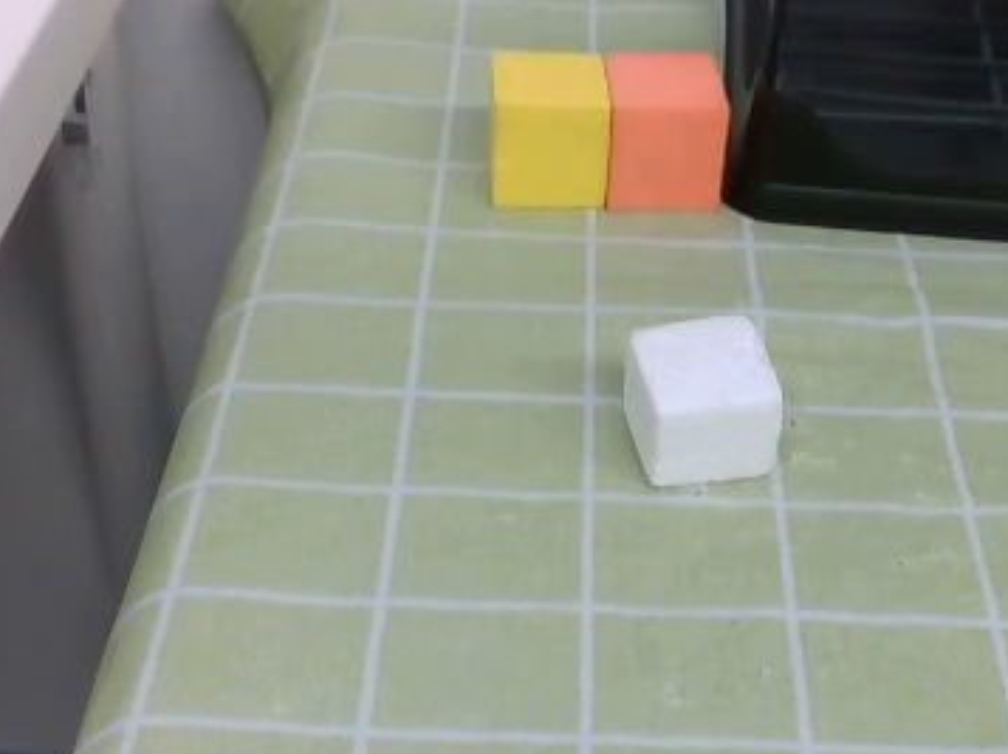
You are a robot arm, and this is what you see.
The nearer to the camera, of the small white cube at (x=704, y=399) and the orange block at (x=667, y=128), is the small white cube.
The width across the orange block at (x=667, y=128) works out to 37 millimetres.
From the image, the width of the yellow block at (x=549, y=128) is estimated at 37 millimetres.
